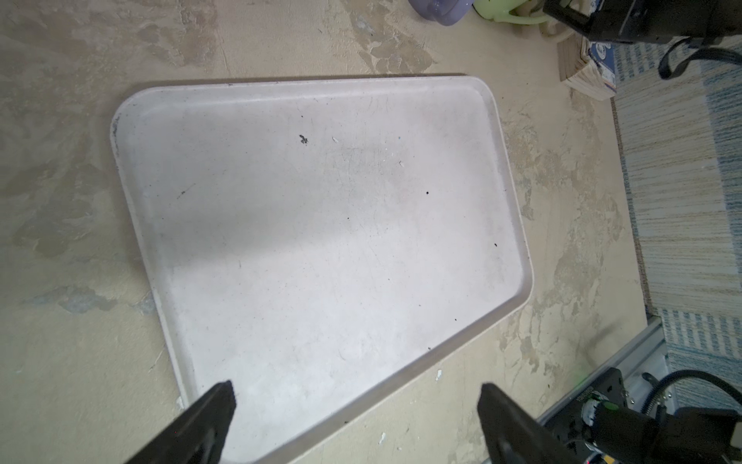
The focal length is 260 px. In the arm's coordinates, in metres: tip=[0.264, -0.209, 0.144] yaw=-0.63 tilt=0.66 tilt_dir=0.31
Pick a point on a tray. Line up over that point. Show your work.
Tray: pixel (120, 120)
Going straight down, the gripper lands at: (286, 299)
Error right in the image ≈ -0.108 m
Error up in the image ≈ 0.119 m
Image right, in the arm's axes = (cos(yaw), sin(yaw)) = (cos(-0.63), sin(-0.63)) = (0.808, -0.589)
Image up, in the arm's axes = (-sin(yaw), cos(yaw)) = (0.589, 0.808)
Move = error right * image right + error up * image up = -0.108 * (0.808, -0.589) + 0.119 * (0.589, 0.808) = (-0.017, 0.160) m
New position = tip + move = (0.264, -0.209) + (-0.017, 0.160) = (0.247, -0.049) m
Length of the move = sqrt((-0.017)^2 + 0.160^2) = 0.161 m
Lined up before the move (within 0.02 m)? 0.161 >= 0.02, so no
